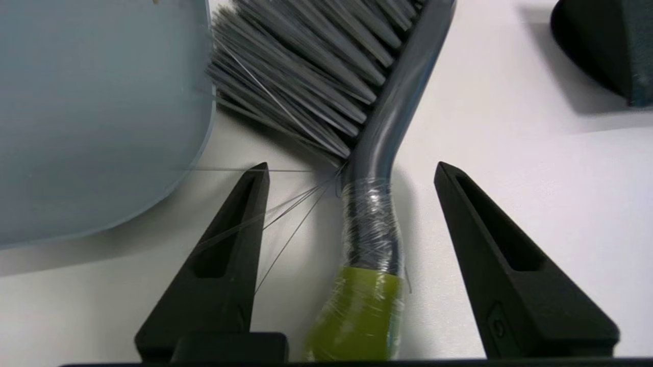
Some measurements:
(1) Give me the depth of the point at (233, 140). (Unit: inches) Roughly is fine. Just the number.
Solution: 5
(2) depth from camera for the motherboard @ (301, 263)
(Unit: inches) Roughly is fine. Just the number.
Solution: Motherboard not found.
(3) Where in the image do you see the brush, and how far from the camera (in inches)?
Solution: (375, 167), 4 in
(4) What distance is the point at (531, 25) from the camera at in inches? Roughly is fine. Just the number.
Solution: 8
(5) From the camera, how far is the grey plate @ (96, 118) in inches? Roughly is fine. Just the number.
Solution: 5
